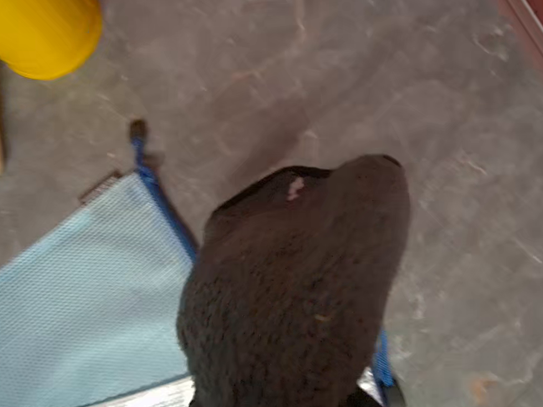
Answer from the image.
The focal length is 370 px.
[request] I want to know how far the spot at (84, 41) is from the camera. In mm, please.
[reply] It's about 304 mm away.
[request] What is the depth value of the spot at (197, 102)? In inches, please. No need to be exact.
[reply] It's about 12 in away.
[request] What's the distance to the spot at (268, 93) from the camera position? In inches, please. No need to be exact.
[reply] Estimated at 12 in.
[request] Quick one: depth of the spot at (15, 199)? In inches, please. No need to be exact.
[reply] Roughly 12 in from the viewpoint.
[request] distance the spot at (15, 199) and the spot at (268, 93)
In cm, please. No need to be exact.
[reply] Roughly 22 cm in a straight line.
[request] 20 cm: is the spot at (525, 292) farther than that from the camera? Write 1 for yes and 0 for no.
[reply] 1
